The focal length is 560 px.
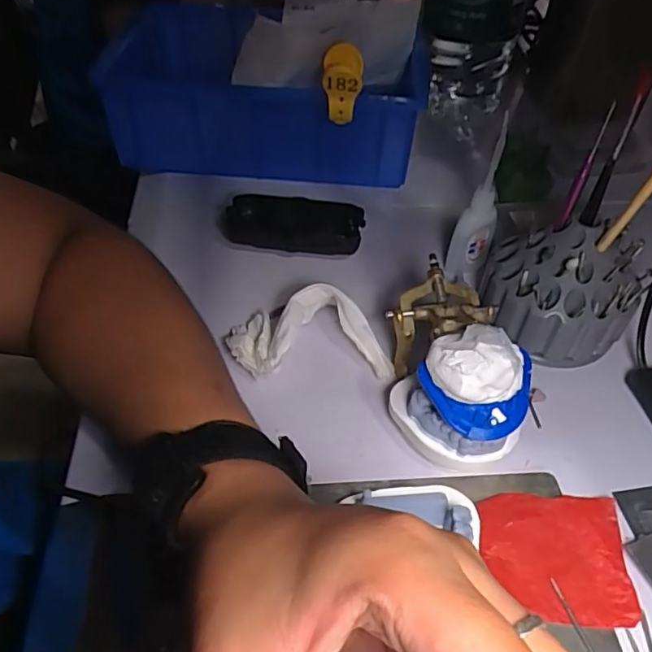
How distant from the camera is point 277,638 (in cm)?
14.0

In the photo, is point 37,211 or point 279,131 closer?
point 37,211

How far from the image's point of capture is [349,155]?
0.533m

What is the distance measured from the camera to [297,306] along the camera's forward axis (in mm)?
381

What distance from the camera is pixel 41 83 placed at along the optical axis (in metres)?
1.017

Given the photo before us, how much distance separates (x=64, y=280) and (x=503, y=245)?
314mm

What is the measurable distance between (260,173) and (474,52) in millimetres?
266

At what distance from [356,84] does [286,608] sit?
0.425m

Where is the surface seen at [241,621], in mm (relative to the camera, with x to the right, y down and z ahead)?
(-24, 82, 146)

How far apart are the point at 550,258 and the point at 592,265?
34mm

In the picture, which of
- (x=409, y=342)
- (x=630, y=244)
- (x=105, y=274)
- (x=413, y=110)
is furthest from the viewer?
(x=413, y=110)

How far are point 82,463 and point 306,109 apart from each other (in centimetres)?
34.6

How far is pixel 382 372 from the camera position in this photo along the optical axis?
1.248 ft

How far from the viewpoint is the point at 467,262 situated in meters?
0.461

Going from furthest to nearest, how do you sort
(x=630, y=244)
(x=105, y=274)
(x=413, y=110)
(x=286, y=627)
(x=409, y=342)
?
(x=413, y=110), (x=630, y=244), (x=409, y=342), (x=105, y=274), (x=286, y=627)

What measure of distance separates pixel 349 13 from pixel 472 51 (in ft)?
0.571

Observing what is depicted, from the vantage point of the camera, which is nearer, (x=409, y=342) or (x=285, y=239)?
(x=409, y=342)

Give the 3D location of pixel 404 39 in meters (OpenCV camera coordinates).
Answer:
(0.074, -0.266, 0.559)

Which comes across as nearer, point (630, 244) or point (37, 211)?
point (37, 211)

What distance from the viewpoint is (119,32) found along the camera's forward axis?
698 mm

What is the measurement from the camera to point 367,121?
0.504 metres

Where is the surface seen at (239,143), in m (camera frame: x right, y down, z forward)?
(-0.078, -0.162, 0.526)

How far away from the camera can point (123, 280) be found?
32.4 cm
